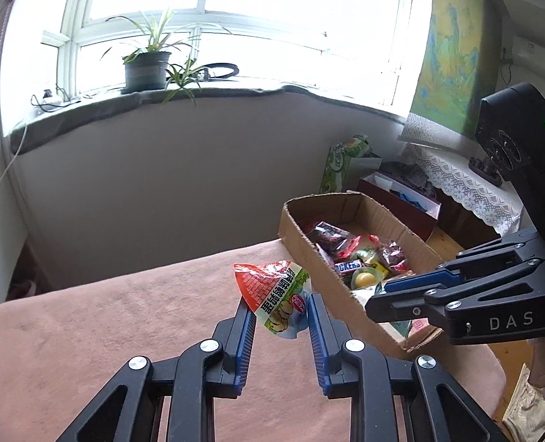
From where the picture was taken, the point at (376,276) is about 0.30 m away.
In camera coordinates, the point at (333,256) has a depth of 0.34 m.
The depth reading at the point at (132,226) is 0.66 m.
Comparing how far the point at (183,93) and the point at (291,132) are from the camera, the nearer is the point at (183,93).
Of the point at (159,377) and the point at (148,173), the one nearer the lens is the point at (159,377).
